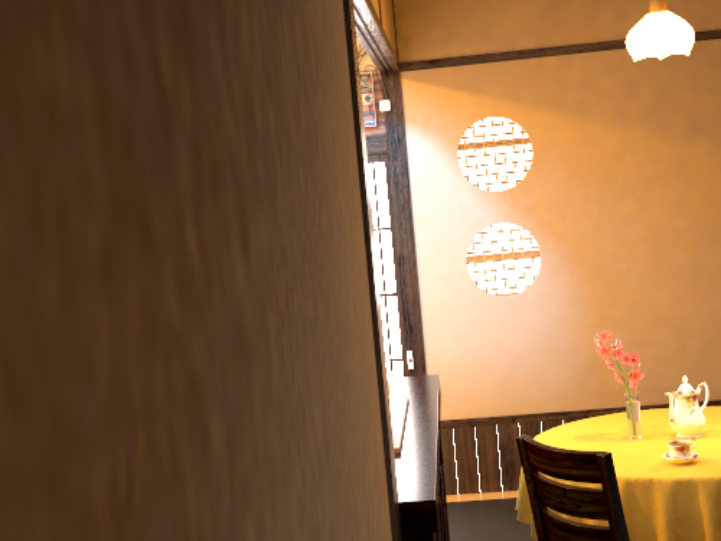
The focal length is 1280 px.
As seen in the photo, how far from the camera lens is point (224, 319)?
4.02ft

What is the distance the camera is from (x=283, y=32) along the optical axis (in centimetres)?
192

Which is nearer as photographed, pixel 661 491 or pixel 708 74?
pixel 661 491

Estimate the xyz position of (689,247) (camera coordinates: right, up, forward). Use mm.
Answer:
(1838, 127, 7206)

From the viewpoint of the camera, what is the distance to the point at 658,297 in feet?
23.7

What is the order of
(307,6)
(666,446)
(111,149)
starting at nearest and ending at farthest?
(111,149) < (307,6) < (666,446)

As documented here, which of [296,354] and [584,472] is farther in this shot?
[584,472]

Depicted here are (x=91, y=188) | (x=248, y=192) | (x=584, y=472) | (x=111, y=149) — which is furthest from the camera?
(x=584, y=472)

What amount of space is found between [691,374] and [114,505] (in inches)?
267

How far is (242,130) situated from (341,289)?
1089 mm

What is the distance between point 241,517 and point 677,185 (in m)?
6.29

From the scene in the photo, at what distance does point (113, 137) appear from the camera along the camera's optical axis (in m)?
0.87

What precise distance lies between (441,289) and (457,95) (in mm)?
1092

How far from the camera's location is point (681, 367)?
726 centimetres

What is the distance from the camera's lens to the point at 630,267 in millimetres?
7234

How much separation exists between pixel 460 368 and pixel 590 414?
0.78 m

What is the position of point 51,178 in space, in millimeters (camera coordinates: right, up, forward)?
(-176, 53, 725)

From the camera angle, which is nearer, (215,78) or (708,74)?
(215,78)

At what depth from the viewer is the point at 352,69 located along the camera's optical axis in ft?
10.8

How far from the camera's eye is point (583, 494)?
13.5ft

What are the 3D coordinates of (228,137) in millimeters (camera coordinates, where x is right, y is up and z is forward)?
(-139, 139, 1343)

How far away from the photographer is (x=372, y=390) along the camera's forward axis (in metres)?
3.15

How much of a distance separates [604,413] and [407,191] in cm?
169
